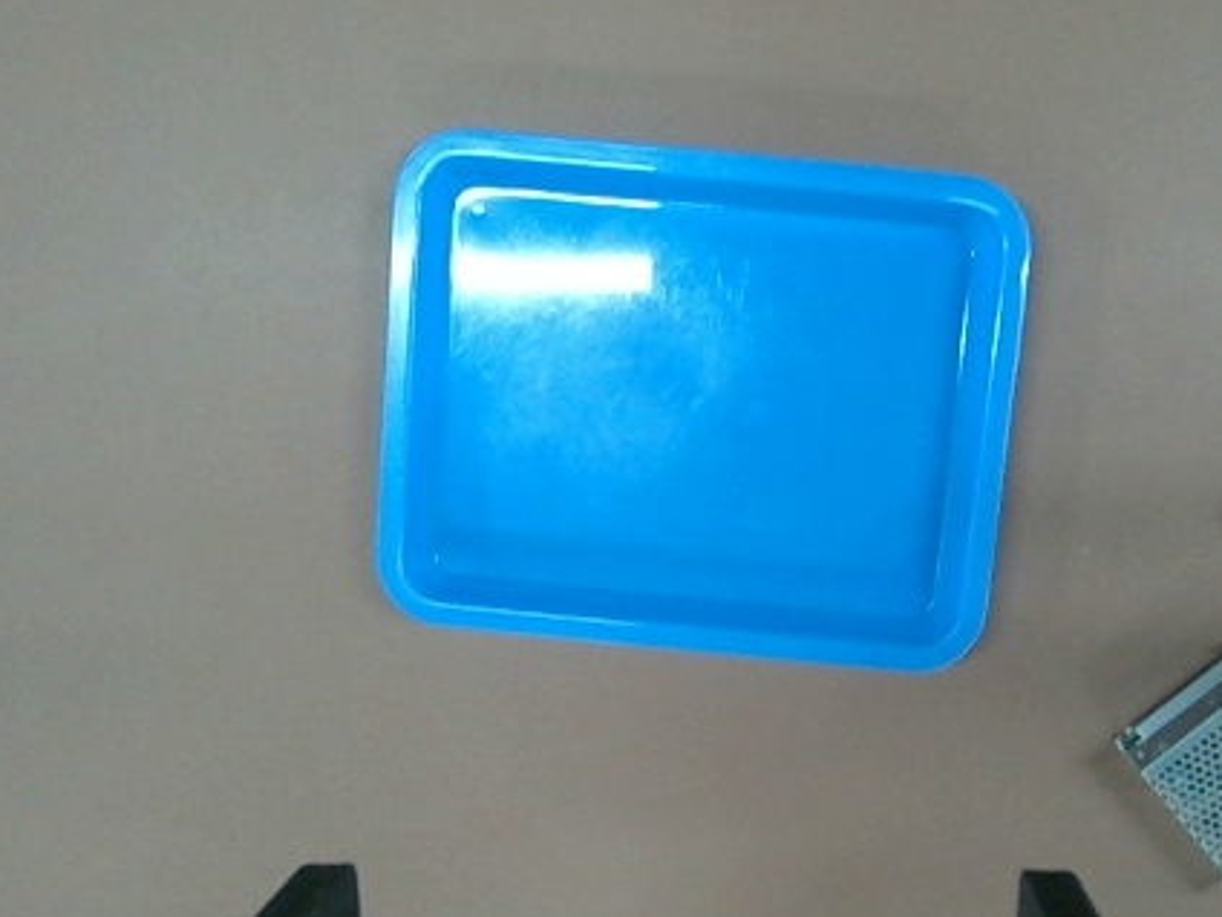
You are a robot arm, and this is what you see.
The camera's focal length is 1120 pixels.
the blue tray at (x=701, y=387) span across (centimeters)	33.3
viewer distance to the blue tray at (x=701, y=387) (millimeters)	622
